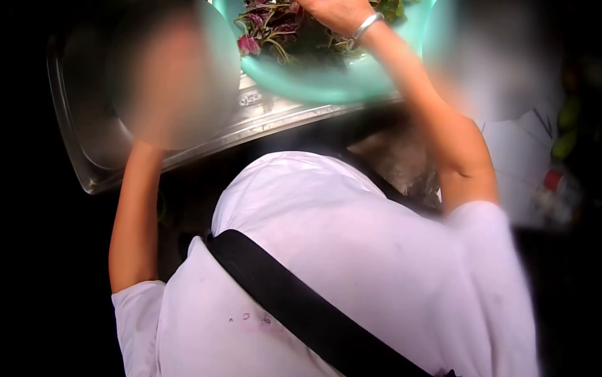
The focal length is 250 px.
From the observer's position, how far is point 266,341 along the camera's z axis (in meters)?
0.12

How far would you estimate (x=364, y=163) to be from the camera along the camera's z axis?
0.87 meters

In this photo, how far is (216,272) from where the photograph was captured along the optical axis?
0.545 feet

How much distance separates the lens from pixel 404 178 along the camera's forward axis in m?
0.62

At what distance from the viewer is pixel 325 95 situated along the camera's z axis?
1.218 ft

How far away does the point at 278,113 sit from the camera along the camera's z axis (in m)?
0.38

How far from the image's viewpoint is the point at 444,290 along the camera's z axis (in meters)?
0.14

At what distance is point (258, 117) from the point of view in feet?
1.26

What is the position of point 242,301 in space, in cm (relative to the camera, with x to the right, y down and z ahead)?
(-3.8, 7.0, 14.5)

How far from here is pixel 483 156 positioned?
0.23 metres

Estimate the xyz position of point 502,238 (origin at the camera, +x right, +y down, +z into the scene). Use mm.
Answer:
(181, 44, 171)

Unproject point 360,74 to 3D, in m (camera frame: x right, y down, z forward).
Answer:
(0.097, -0.197, 0.393)
